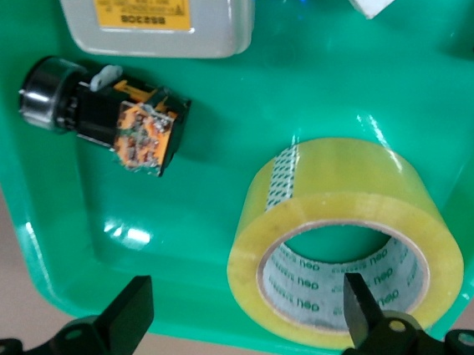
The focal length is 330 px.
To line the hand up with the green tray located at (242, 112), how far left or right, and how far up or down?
0.1 inches left, then 3.4 inches up
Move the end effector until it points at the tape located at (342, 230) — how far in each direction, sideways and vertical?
2.2 inches right, then 0.5 inches up
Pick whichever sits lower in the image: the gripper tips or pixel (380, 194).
the gripper tips
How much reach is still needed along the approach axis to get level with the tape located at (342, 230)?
1.5 inches
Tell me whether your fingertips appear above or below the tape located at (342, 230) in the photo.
below
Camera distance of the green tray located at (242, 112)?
6.6 inches
